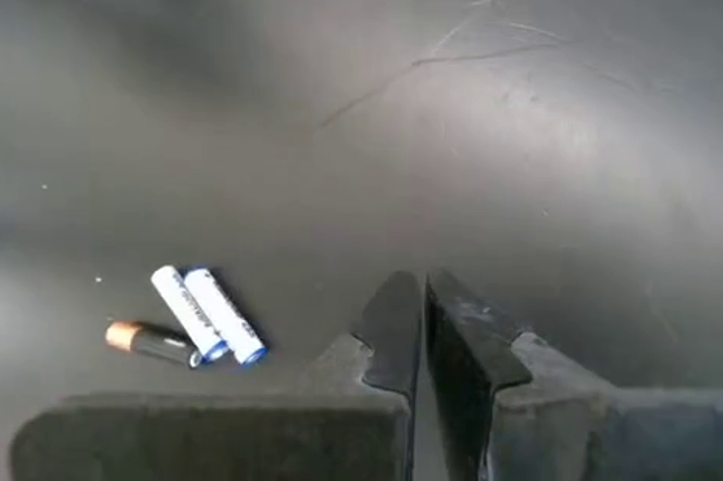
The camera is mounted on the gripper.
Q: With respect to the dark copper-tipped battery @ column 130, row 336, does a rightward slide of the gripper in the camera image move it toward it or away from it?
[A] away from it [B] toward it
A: A
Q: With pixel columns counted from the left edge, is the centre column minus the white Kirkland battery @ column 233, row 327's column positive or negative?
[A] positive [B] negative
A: A
